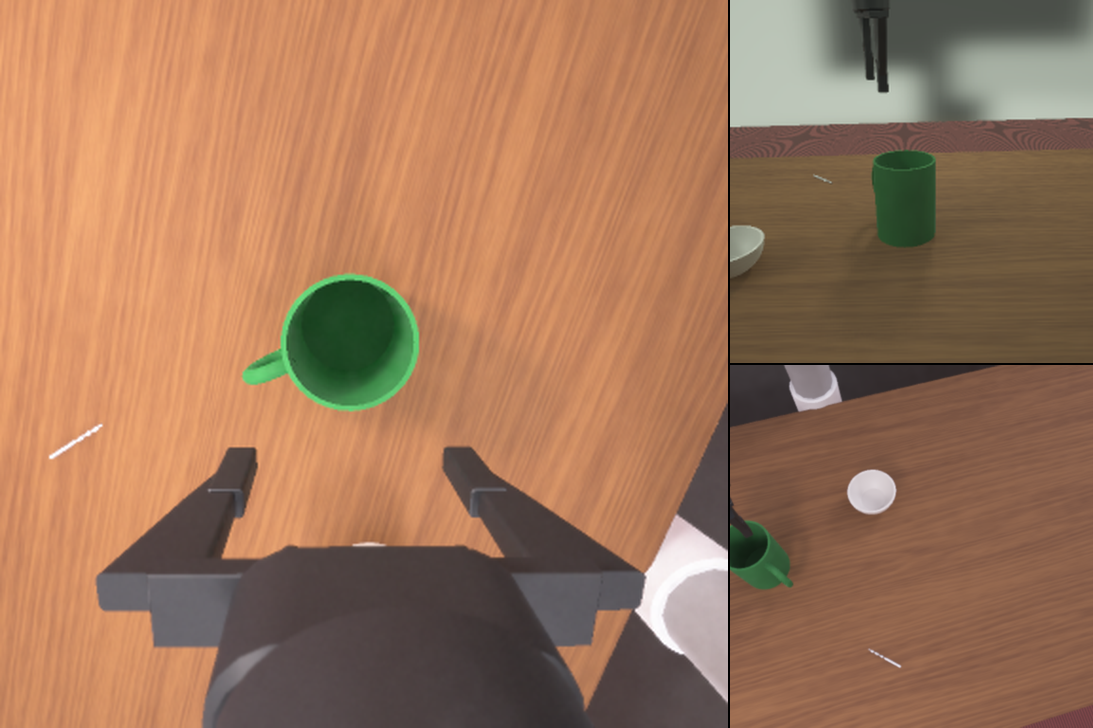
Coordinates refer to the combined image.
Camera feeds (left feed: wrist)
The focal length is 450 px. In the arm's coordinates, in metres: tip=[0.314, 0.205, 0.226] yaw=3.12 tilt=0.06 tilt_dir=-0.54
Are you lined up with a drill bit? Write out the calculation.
Drill bit: at (75, 443)
Going straight down, the gripper lands at: (346, 362)
Offset right in the picture: about -0.224 m
Offset up in the picture: about -0.072 m
Picture right, in the arm's axes = (cos(yaw), sin(yaw)) = (cos(3.12), sin(3.12)) = (-1.000, 0.022)
Picture up, in the arm's axes = (-sin(yaw), cos(yaw)) = (-0.022, -1.000)
Move = offset right * picture right + offset up * picture up = -0.224 * (-1.000, 0.022) + (-0.072) * (-0.022, -1.000) = (0.226, 0.067) m
Goal = tip + move = (0.314, 0.205) + (0.226, 0.067) = (0.540, 0.272) m
Length of the move = sqrt(0.226^2 + 0.067^2) = 0.236 m
Lined up (within 0.02 m)? 0.236 >= 0.02, so no
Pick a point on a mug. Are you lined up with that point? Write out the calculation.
Mug: at (344, 344)
Going straight down, the gripper lands at: (346, 362)
Offset right in the picture: about -0.002 m
Offset up in the picture: about 0.014 m
Picture right, in the arm's axes = (cos(yaw), sin(yaw)) = (cos(3.12), sin(3.12)) = (-1.000, 0.022)
Picture up, in the arm's axes = (-sin(yaw), cos(yaw)) = (-0.022, -1.000)
Move = offset right * picture right + offset up * picture up = -0.002 * (-1.000, 0.022) + 0.014 * (-0.022, -1.000) = (0.002, -0.014) m
Goal = tip + move = (0.314, 0.205) + (0.002, -0.014) = (0.316, 0.191) m
Length of the move = sqrt(0.002^2 + (-0.014)^2) = 0.014 m
Lined up (within 0.02 m)? 0.014 < 0.02, so yes
